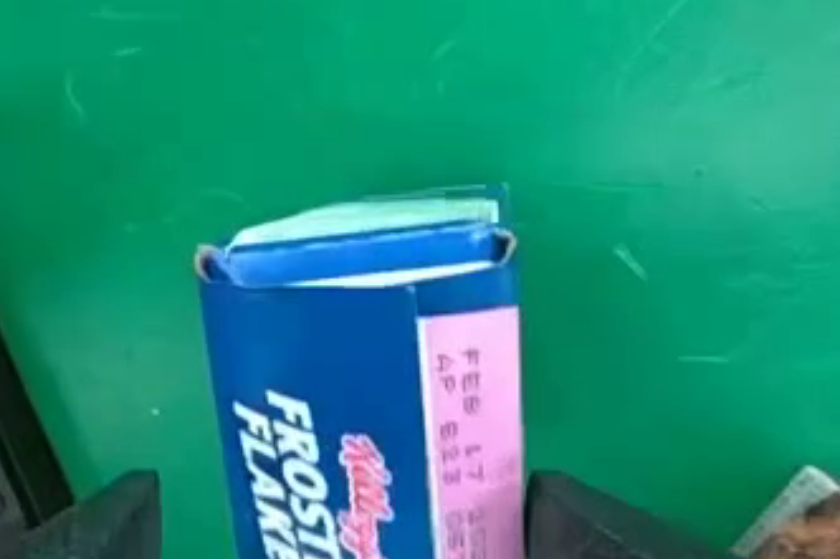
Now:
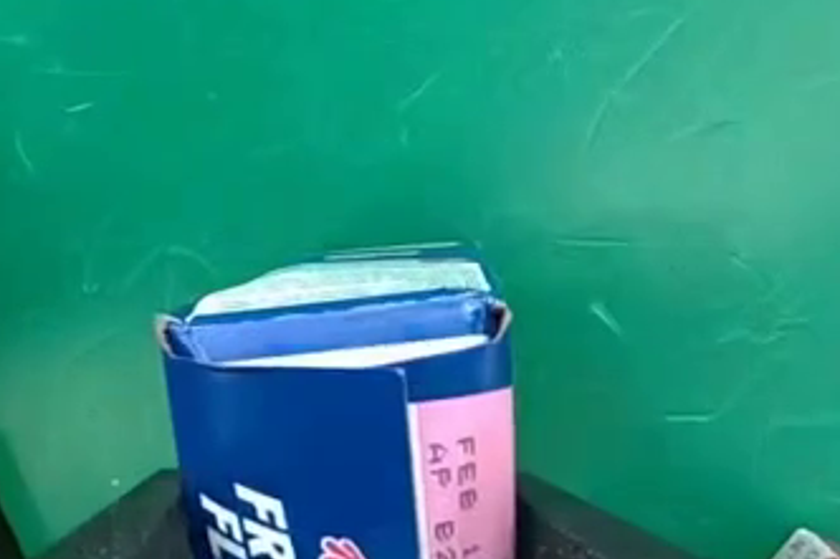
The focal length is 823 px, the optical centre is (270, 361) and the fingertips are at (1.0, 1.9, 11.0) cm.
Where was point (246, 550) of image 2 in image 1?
[275, 449]
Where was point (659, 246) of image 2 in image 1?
[681, 193]
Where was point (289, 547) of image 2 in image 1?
[313, 444]
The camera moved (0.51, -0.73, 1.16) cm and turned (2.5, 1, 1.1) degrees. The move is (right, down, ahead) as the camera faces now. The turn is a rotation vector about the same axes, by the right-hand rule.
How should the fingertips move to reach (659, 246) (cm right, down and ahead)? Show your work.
Match in image 1: (681, 193)
Lens distortion: small
Without the rotation = (681, 193) rotated by (-2.5, -1, -1.1) degrees = (657, 224)
Parallax in y = 224 - 246 = -22 px
Pixels from centre = 224 - 361 = -137 px
Depth = (focal length * move down - pixels from centre * move ahead) / parallax = (823 * (-0.73) - (-137) * 1.16) / (-22) = (-600.79 - (-158.92)) / (-22) = -441.87 / (-22) = 20.1 cm
Right of the camera = (x - centre x) * depth / focal length = (659 - 270) * 20.1 / 823 = 9.5 cm
Down from the camera = (y - centre y) * depth / focal length = (246 - 361) * 20.1 / 823 = -2.8 cm
Offset = (right, down, depth) - fingertips = (9.5, -2.8, 20.1) - (1.0, 1.9, 11.0) = (8.5, -4.7, 9.1) cm
Is that point where the fingertips would close? no
